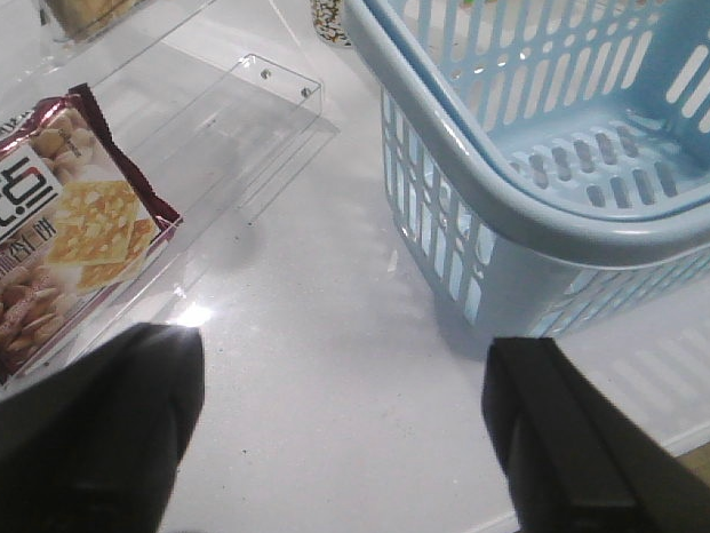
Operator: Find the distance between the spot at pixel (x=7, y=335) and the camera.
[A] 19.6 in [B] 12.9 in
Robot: [B]
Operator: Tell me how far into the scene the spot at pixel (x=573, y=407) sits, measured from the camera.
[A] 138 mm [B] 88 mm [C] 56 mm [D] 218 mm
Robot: [B]
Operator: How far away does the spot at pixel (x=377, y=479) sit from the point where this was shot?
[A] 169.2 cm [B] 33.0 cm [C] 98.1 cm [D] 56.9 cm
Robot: [B]
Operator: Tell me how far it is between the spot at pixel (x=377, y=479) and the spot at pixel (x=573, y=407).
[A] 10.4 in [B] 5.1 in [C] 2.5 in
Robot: [A]
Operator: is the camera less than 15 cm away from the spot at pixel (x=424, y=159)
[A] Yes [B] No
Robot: [B]
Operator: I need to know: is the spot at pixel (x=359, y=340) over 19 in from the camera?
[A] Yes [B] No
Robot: [B]
